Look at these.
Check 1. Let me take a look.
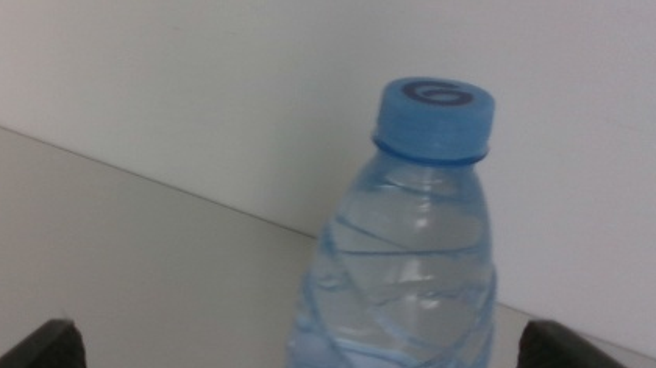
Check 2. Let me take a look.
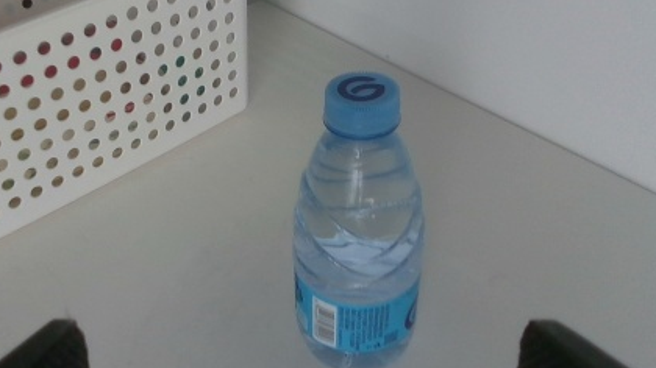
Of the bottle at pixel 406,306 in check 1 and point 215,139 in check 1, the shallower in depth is the bottle at pixel 406,306 in check 1.
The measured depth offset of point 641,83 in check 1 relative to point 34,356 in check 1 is 0.213m.
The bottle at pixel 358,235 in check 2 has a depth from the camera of 0.313m.
